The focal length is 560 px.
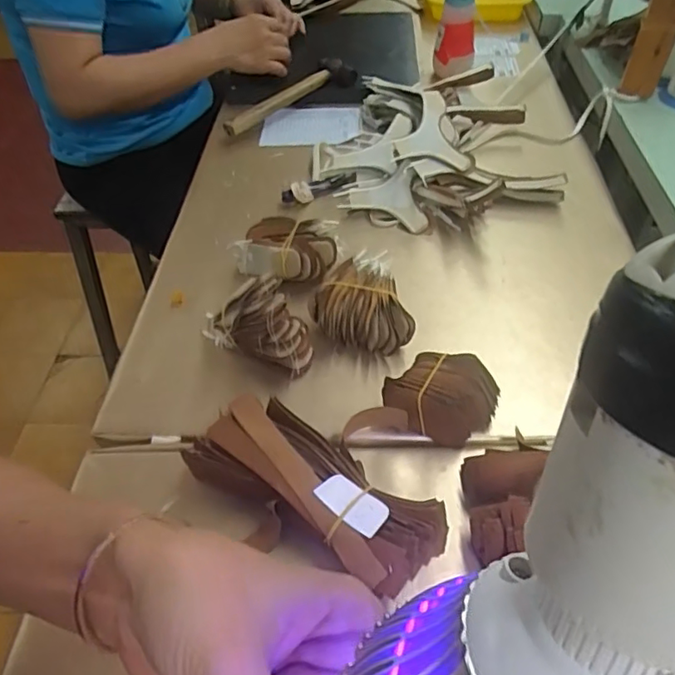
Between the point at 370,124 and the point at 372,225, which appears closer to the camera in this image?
the point at 372,225

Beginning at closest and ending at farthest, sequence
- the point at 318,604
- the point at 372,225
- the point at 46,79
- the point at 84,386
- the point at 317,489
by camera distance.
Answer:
the point at 318,604, the point at 317,489, the point at 372,225, the point at 46,79, the point at 84,386

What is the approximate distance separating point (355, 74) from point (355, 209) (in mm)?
289

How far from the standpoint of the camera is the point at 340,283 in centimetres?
52.8

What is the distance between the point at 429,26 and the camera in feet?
3.228

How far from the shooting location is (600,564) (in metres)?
0.083

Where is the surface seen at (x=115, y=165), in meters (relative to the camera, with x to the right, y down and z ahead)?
(-0.361, -0.284, 0.922)

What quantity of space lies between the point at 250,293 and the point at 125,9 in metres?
0.543

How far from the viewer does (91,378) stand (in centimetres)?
138.6

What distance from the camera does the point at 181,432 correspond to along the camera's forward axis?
48.9cm

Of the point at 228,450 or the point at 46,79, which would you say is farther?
the point at 46,79

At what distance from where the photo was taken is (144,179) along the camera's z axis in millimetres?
938

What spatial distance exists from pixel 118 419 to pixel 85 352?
3.323 ft

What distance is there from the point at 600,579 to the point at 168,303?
0.543 metres

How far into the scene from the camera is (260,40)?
2.567ft

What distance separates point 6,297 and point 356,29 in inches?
46.56

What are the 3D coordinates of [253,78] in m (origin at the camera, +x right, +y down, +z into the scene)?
(-0.127, -0.395, 0.839)

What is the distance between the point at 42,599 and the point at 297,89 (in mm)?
725

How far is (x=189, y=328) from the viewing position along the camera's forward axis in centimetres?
55.8

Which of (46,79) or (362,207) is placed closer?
(362,207)

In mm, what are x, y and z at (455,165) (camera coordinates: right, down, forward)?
(142, -206, 653)

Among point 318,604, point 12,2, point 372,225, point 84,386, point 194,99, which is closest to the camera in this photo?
point 318,604

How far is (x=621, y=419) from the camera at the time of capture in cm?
7.8
